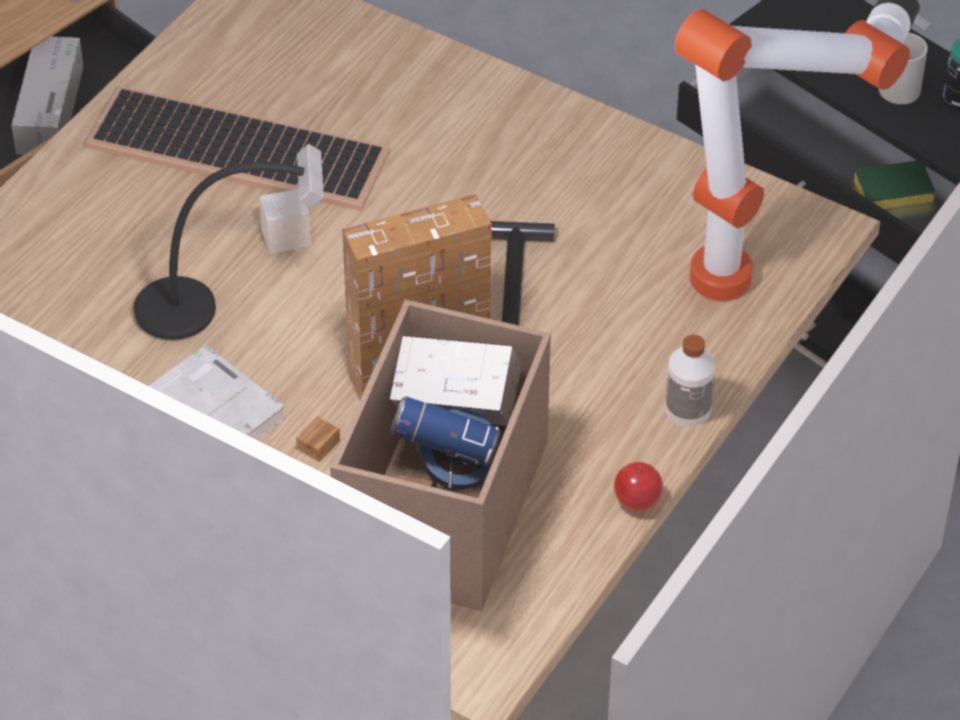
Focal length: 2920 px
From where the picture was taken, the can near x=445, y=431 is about 3.71m away.
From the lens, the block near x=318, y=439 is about 3.93m away.
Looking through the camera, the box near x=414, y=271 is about 3.84m away.
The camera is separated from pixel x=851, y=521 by 4.05m.
